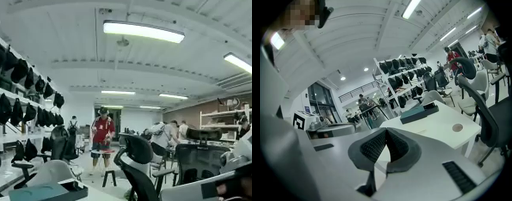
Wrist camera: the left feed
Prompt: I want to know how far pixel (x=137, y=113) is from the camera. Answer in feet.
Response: 16.2

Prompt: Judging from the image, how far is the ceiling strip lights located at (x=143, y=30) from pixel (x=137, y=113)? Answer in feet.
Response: 11.0

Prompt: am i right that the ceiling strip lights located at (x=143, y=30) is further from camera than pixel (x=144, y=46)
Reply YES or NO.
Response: NO

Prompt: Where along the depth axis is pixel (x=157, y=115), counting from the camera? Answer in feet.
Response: 16.5

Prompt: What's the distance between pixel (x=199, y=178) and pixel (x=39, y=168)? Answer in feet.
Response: 5.4

